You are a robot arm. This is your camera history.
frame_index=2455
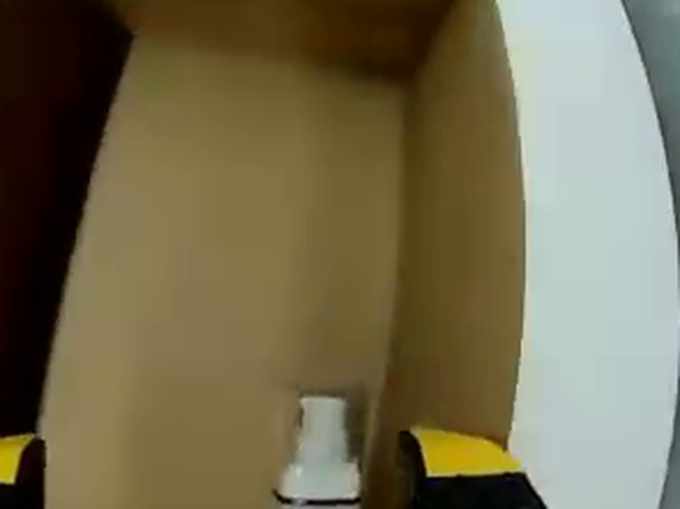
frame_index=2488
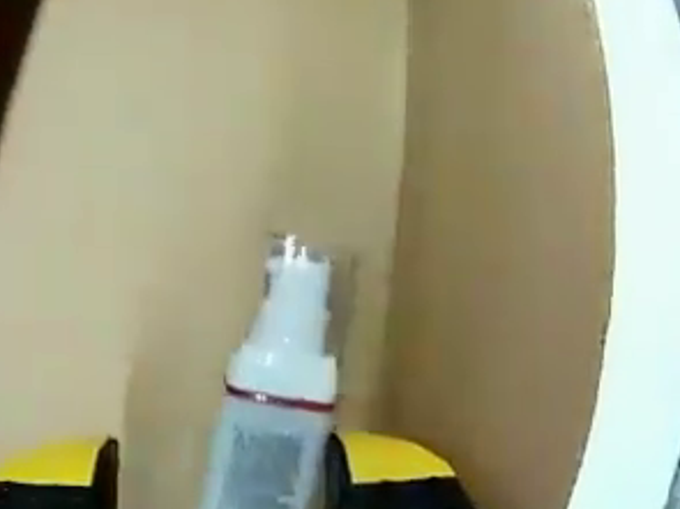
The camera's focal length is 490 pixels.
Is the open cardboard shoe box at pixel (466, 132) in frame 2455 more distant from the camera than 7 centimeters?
Yep.
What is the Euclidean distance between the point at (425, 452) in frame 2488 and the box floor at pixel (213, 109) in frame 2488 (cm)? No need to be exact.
11 centimeters.
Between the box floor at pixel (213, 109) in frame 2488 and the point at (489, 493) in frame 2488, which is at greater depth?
The box floor at pixel (213, 109) in frame 2488.
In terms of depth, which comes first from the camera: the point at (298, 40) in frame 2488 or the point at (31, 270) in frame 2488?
The point at (31, 270) in frame 2488.
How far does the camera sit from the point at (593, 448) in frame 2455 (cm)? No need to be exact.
21 centimeters.
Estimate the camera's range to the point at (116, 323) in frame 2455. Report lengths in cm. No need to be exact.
17 centimeters.
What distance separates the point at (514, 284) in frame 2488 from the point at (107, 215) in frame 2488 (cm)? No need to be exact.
11 centimeters.
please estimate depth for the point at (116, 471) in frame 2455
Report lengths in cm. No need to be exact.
15 centimeters.
